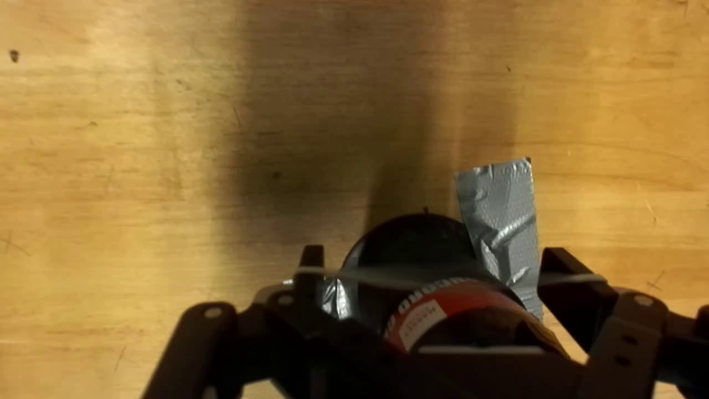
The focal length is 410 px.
Distance from camera: which is greater, point x=214, y=133 or the pale rubber elastic @ x=566, y=278? point x=214, y=133
I want to know how far point x=430, y=147 is from the pale rubber elastic @ x=566, y=278. (in centimeters) roughly 12.0 cm
Please tell me whether point x=71, y=70 or point x=635, y=144 is farther from the camera. point x=635, y=144
How far does the camera sit from point x=430, y=147 in centimeters? roughly 24.1 cm
Compute the depth of point x=688, y=164 in camera coordinates. (in centimeters) roughly 26.1 cm
Quick check: how far is point x=516, y=65 from point x=688, y=164 in centimeters? roughly 13.6 cm
Q: distance between point x=71, y=70 and point x=635, y=144 in centimeters? roughly 32.7 cm
